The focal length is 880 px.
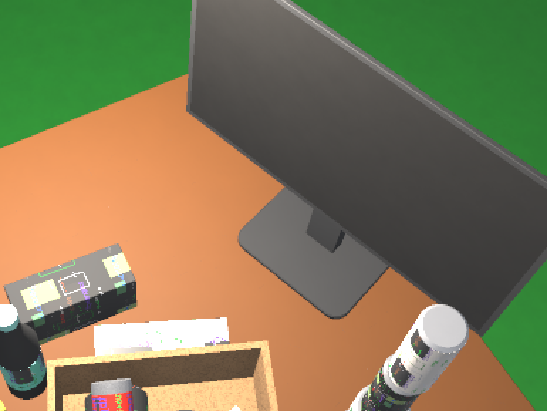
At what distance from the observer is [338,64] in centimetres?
108.7

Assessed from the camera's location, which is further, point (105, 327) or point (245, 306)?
point (245, 306)

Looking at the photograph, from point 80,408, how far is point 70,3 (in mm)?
1683

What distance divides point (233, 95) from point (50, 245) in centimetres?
38.1

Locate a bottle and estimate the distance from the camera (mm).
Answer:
(19,354), 1124 mm

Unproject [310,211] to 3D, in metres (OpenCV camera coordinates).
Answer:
(0.061, 0.009, 1.460)

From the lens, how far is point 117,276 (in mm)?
1266

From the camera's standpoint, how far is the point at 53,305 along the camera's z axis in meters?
1.231

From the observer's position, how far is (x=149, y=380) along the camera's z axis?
4.114 feet

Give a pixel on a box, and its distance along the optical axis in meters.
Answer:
(159, 336), 1.282 meters

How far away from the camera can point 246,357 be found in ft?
4.038

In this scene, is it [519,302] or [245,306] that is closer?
[245,306]

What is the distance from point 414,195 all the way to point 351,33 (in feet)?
5.327

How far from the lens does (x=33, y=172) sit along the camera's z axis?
4.746 feet

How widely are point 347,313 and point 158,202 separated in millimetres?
358

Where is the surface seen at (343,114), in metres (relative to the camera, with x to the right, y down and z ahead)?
(0.090, -0.118, 1.147)

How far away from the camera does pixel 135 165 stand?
147.8cm

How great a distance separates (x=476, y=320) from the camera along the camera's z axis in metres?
1.252
